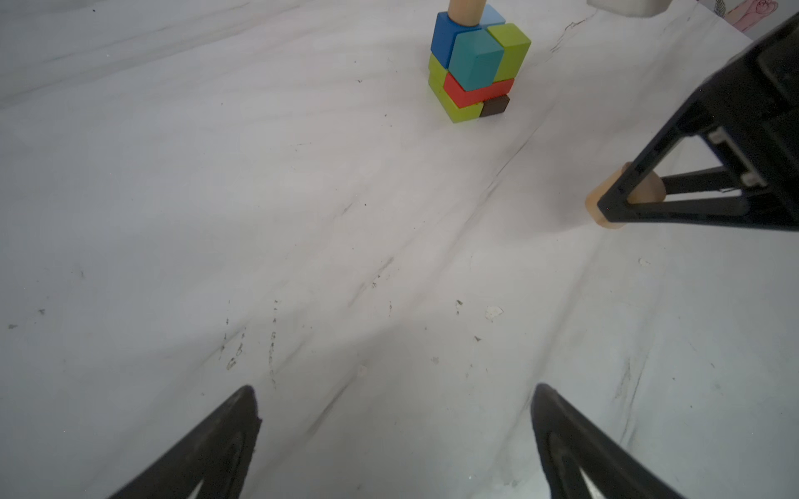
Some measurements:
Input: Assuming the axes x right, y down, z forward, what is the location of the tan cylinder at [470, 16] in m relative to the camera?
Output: [0.062, -0.176, 0.234]
